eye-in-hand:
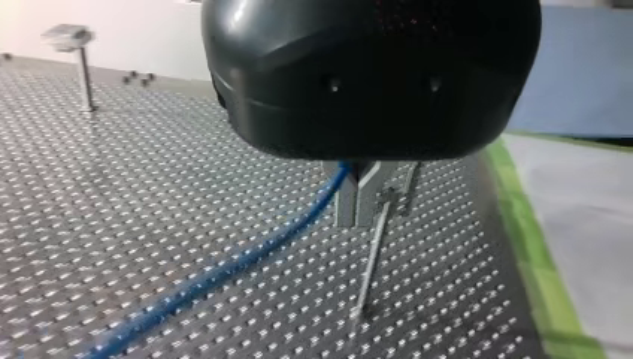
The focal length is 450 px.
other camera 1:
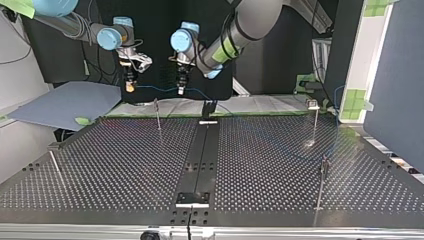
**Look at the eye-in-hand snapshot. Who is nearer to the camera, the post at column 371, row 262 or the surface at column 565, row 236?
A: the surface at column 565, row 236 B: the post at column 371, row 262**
B

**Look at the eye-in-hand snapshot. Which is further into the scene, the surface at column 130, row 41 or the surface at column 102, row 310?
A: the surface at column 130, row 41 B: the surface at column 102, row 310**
A

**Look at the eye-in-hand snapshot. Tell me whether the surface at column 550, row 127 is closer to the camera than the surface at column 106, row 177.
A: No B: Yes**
A

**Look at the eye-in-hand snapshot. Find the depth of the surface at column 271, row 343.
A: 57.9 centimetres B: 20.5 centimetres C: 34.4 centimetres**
C

